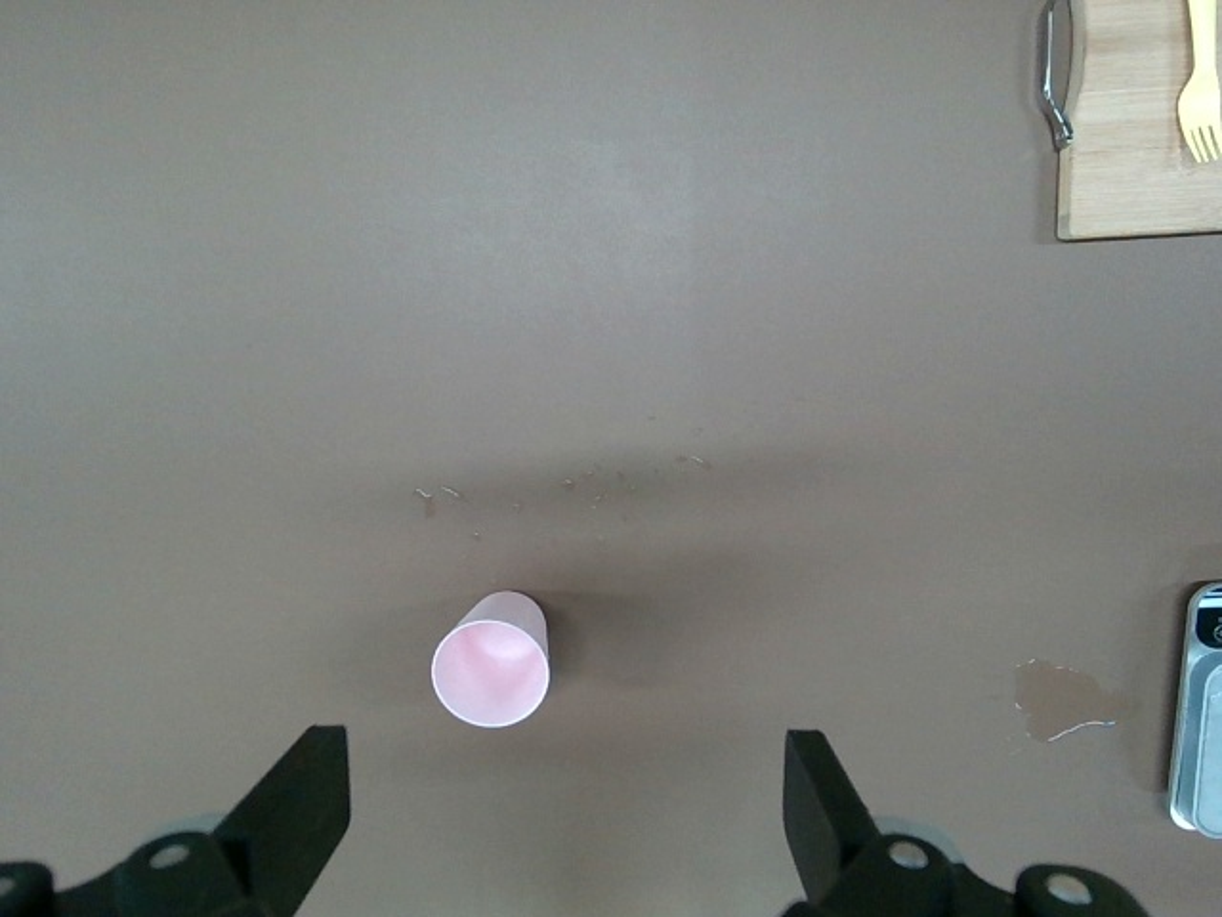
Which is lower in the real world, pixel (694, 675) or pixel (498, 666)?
Pixel (694, 675) is lower.
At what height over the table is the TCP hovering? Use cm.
The drop is 37.9 centimeters.
